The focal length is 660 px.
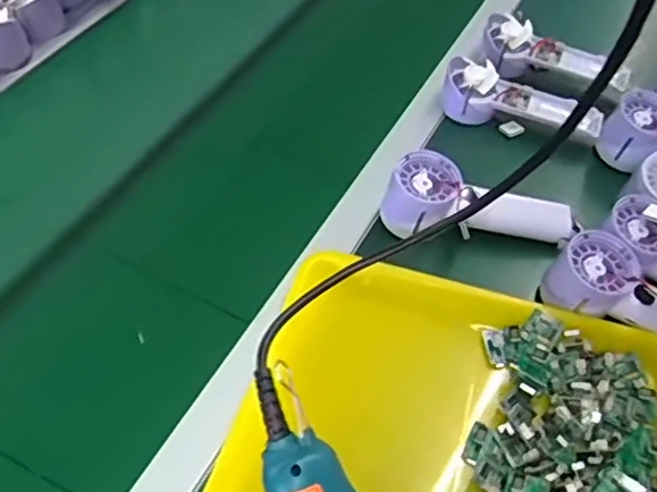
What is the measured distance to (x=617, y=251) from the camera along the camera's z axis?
547 millimetres

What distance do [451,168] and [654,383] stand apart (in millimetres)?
252

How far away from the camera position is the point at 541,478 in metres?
0.452

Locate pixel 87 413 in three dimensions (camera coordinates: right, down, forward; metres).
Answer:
(-0.185, 0.129, 0.520)

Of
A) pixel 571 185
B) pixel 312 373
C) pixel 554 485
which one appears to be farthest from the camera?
pixel 571 185

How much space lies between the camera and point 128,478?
494 mm

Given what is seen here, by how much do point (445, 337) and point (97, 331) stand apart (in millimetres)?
295

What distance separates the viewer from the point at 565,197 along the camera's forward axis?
72.0 centimetres

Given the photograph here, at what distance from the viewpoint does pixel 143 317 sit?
567 mm

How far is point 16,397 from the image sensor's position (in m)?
0.530

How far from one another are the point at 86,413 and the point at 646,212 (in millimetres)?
498

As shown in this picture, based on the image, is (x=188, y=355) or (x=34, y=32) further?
(x=34, y=32)

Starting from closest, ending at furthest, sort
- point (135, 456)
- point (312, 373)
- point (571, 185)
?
point (135, 456) < point (312, 373) < point (571, 185)

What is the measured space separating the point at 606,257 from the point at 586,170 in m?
0.179

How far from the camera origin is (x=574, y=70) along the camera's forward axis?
2.396ft

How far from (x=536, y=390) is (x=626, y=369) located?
8.6 cm

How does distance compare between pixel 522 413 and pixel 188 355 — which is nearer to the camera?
pixel 522 413

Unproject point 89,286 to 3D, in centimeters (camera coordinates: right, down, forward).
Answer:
(-20.9, 3.5, 58.9)

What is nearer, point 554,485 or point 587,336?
point 554,485

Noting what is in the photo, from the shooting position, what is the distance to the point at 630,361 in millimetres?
526

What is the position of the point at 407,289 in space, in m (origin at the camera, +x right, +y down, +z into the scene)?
(0.066, 0.036, 0.542)

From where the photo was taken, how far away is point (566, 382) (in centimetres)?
50.5

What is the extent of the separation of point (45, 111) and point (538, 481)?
67.6cm
